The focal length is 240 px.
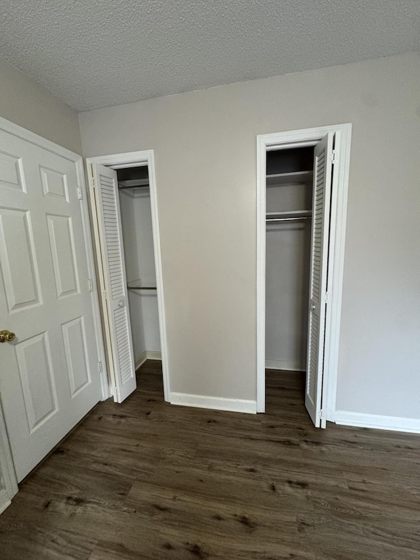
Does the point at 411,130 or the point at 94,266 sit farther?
the point at 94,266

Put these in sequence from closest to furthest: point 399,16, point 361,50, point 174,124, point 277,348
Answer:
point 399,16 < point 361,50 < point 174,124 < point 277,348

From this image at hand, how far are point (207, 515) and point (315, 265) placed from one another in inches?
67.9

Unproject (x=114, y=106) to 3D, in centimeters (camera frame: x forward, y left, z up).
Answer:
(194, 78, 141)

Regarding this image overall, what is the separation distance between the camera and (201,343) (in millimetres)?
2102

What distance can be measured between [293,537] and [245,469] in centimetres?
42

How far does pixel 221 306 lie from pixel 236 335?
0.28 meters

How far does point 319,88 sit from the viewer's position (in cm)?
163

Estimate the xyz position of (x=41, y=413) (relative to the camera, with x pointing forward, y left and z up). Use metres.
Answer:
(1.65, 1.17, -0.93)

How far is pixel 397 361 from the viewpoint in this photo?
1774mm

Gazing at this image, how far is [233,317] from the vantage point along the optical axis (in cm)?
200

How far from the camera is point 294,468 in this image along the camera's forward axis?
1553mm

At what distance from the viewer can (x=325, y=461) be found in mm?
1593

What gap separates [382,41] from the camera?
1397 millimetres

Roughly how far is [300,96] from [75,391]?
283 centimetres

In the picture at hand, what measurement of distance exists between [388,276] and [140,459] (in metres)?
2.18

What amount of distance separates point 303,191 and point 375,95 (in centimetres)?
101

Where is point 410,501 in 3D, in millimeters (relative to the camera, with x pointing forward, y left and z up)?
(1332, -1121, -1240)

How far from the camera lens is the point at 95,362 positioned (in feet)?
7.22

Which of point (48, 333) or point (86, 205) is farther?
point (86, 205)

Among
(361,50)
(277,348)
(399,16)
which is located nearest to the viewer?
(399,16)

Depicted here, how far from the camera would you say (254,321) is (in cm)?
197

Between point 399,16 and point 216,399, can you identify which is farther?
point 216,399
